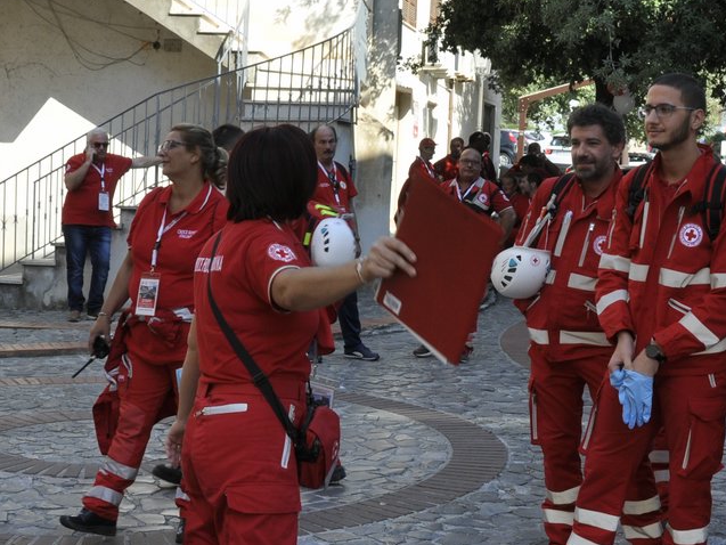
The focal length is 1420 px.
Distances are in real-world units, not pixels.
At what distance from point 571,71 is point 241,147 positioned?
56.1 feet

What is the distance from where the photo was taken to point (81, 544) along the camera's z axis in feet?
22.7

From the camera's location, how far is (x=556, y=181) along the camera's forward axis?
6.44 metres

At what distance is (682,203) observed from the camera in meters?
5.46

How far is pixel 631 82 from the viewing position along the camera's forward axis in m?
19.2

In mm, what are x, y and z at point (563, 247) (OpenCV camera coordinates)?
(874, -106, 6147)

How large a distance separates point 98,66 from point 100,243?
18.5 ft

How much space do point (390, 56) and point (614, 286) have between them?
16.0m

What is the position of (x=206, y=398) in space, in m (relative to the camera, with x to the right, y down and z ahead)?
(-0.45, 0.37, 4.19)

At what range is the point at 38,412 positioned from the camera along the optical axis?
10618mm

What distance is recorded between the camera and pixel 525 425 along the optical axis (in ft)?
33.4

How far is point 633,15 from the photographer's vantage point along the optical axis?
18740mm

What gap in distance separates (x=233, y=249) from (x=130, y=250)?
3159mm

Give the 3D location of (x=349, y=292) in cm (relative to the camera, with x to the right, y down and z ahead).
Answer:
(-4, 6, 397)

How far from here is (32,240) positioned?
18.9 metres

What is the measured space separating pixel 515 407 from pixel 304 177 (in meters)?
7.10

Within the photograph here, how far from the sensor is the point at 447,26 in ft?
69.9
